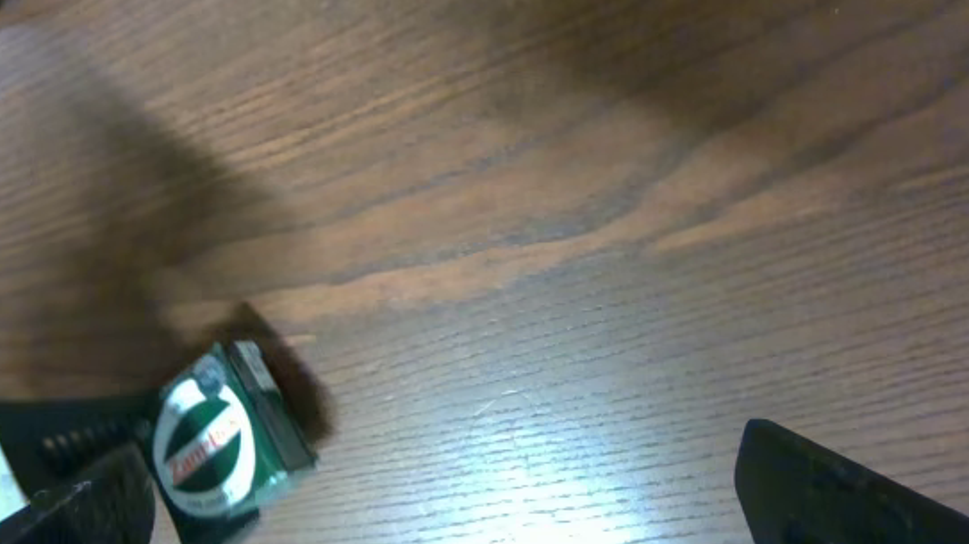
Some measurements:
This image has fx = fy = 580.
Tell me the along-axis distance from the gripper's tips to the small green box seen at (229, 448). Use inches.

4 inches.

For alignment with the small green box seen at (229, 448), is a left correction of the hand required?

Yep.

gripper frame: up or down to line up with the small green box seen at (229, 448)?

Down.

